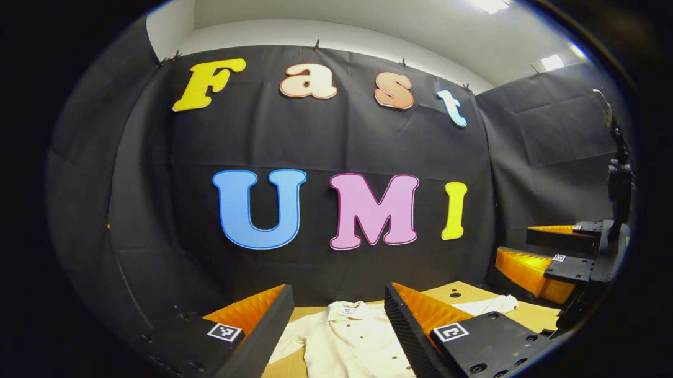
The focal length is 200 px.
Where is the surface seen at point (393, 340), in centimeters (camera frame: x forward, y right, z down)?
(42.0, 17.4, 53.0)

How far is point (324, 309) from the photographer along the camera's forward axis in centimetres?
65.7

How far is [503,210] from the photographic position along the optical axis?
0.854 metres

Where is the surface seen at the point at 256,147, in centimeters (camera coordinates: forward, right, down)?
(64.6, -28.2, -16.9)

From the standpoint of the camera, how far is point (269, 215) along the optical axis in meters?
0.648

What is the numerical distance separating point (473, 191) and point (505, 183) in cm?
28.6

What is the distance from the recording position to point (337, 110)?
73.2 cm

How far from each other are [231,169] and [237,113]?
0.245 m

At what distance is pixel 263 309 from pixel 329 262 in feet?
2.099

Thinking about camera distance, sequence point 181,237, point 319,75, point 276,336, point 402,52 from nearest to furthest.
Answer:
point 276,336 < point 181,237 < point 319,75 < point 402,52

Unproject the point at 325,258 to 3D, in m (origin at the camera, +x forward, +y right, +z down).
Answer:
(0.693, -0.042, 0.293)

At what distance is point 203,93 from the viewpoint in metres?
0.593

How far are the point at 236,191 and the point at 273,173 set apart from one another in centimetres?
15.1

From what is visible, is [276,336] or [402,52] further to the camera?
[402,52]

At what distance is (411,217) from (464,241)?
15.60 inches

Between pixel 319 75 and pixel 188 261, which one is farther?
pixel 319 75

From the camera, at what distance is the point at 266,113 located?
0.661m

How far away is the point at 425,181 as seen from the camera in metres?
0.797

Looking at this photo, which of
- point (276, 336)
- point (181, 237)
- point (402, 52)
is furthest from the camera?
point (402, 52)

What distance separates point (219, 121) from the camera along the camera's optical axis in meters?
0.616

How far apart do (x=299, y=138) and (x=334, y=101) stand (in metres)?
0.236

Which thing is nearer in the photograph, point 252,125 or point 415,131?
point 252,125

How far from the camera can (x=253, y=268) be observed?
63.5cm
